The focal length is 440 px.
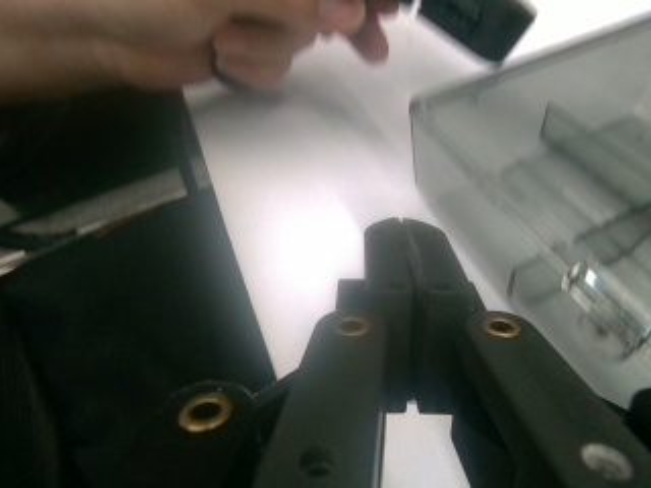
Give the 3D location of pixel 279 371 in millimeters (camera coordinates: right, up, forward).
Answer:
(-15, -41, 146)

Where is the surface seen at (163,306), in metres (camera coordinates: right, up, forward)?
(-0.084, -0.032, 0.239)

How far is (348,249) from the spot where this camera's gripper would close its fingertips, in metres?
0.062

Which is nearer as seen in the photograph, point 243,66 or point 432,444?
point 432,444

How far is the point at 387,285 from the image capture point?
0.081 metres

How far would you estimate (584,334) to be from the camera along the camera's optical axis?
131 millimetres

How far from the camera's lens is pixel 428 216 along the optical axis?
6.93 inches

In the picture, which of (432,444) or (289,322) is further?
(289,322)

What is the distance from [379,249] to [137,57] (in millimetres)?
183

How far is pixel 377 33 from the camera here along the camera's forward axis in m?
0.200

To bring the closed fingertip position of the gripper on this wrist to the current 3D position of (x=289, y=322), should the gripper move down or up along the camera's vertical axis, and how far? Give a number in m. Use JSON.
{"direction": "down", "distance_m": 0.021}

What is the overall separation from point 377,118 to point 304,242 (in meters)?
0.086

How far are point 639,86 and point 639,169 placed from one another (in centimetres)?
4.0

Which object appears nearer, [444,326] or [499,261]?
[444,326]

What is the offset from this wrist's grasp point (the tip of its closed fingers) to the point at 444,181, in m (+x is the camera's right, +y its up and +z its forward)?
(0.023, 0.028, 0.041)

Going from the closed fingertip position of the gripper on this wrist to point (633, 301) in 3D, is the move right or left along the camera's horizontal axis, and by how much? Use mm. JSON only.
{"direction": "right", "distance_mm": 79}

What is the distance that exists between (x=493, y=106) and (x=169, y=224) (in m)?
0.197

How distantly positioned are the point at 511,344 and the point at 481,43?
14.2cm

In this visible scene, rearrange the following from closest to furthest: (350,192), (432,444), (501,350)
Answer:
(501,350) → (432,444) → (350,192)

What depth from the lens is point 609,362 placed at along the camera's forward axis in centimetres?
12.4

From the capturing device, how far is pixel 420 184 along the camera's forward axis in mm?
178

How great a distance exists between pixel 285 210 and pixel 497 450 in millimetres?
147

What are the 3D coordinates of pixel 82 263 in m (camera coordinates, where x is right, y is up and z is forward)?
(-0.142, -0.011, 0.272)

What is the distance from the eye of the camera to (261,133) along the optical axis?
235mm

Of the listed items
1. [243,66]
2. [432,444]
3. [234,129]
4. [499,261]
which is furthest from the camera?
[234,129]

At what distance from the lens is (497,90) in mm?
154

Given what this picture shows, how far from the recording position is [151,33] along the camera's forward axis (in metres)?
0.200
